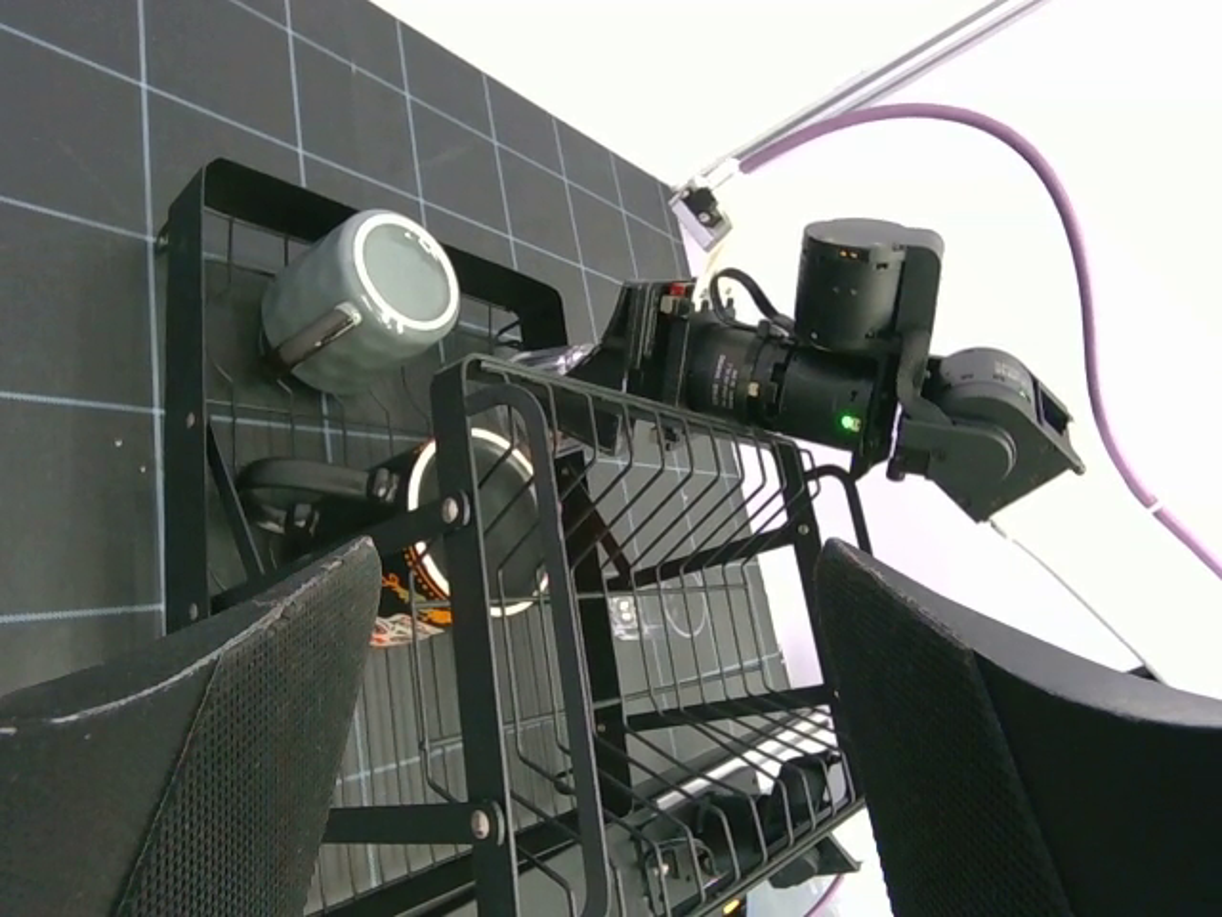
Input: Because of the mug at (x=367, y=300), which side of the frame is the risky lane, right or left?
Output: Left.
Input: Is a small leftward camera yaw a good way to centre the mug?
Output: Yes.
